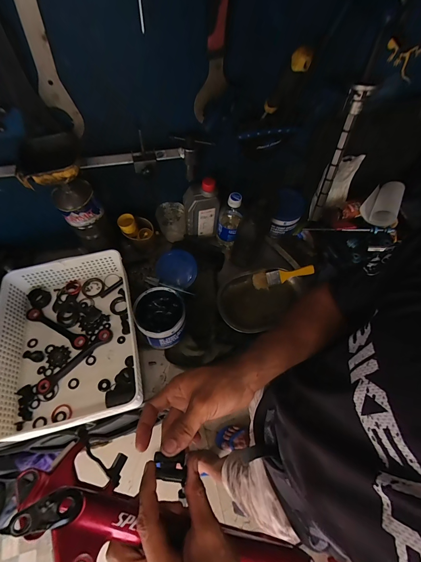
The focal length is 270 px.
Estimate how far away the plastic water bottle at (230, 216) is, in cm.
65.7
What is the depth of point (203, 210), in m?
0.625
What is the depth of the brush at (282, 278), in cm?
66.1
